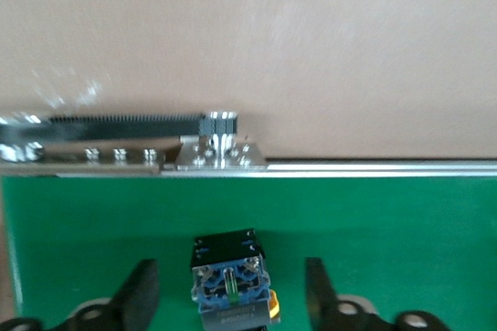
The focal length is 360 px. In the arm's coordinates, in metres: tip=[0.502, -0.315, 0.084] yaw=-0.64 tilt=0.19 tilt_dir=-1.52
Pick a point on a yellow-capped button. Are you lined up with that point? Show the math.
Yellow-capped button: pixel (232, 292)
Where the gripper would land: (231, 269)
Gap right in the picture ≈ -0.001 m
Gap up in the picture ≈ -0.009 m
Picture right, in the arm's axes = (cos(yaw), sin(yaw)) = (cos(-0.64), sin(-0.64)) = (0.802, -0.597)
Picture up, in the arm's axes = (-sin(yaw), cos(yaw)) = (0.597, 0.802)
Move = gap right × picture right + gap up × picture up = -0.001 × (0.802, -0.597) + (-0.009) × (0.597, 0.802) = (-0.006, -0.007) m
New position = tip + move = (0.502, -0.315) + (-0.006, -0.007) = (0.496, -0.322) m
Length of the move = √((-0.006)² + (-0.007)²) = 0.009 m
Lined up (within 0.02 m)? 0.009 < 0.02, so yes
